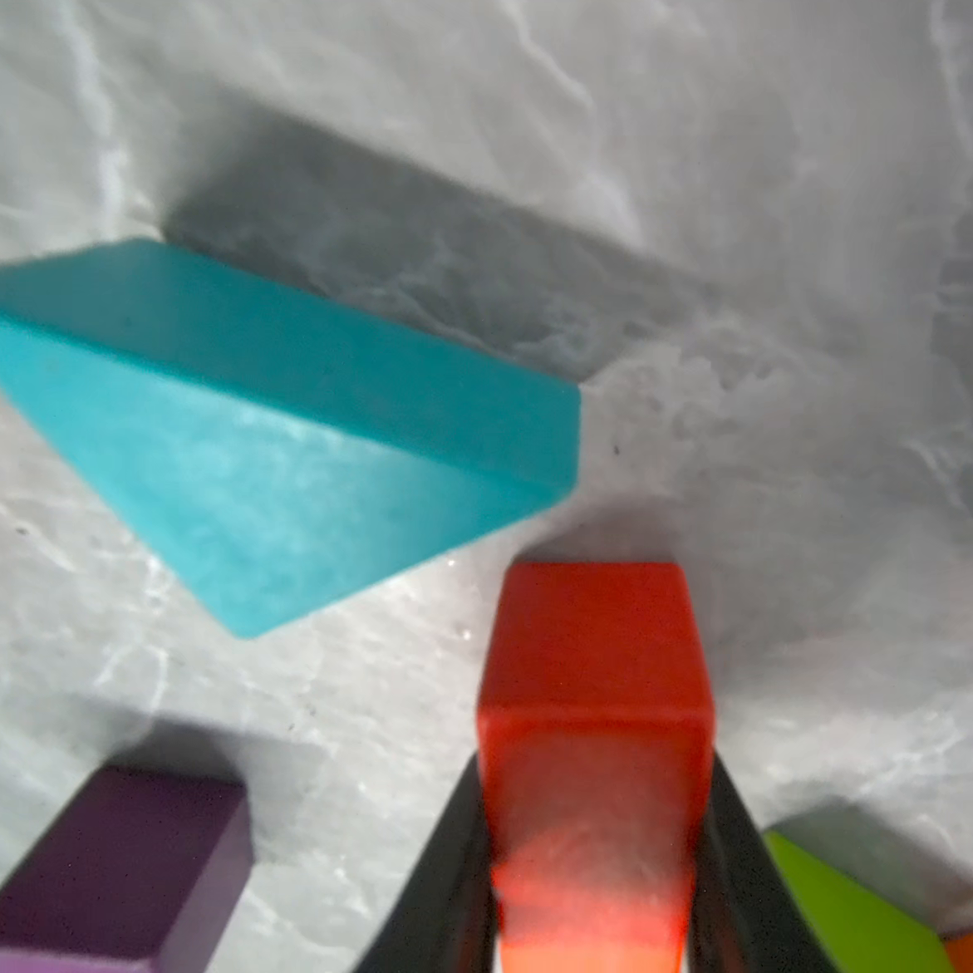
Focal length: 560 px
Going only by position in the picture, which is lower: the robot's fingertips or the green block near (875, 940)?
The green block near (875, 940) is lower in the picture.
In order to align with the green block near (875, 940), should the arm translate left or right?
That's right.
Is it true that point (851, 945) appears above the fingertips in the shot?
No.
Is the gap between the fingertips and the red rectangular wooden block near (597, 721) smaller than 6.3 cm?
yes
